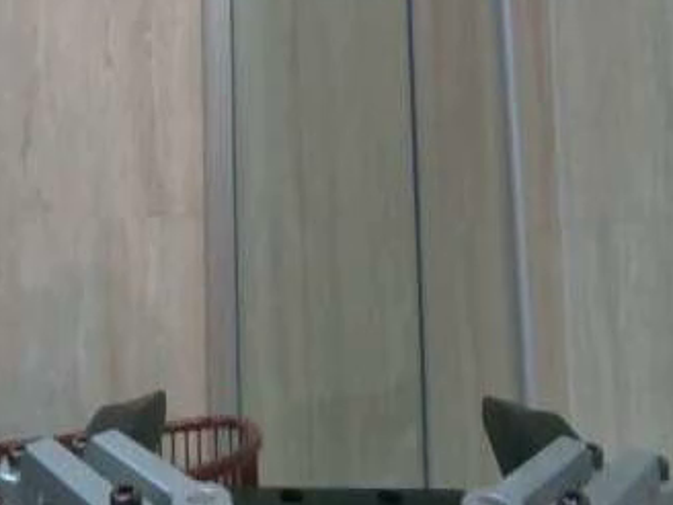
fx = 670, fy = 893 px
When the spot at (40, 339) and the spot at (399, 40) are compared by camera distance, the farther is the spot at (40, 339).
The spot at (13, 142) is at a depth of 77 centimetres.
The distance from the camera to the spot at (300, 58) is 81 centimetres.
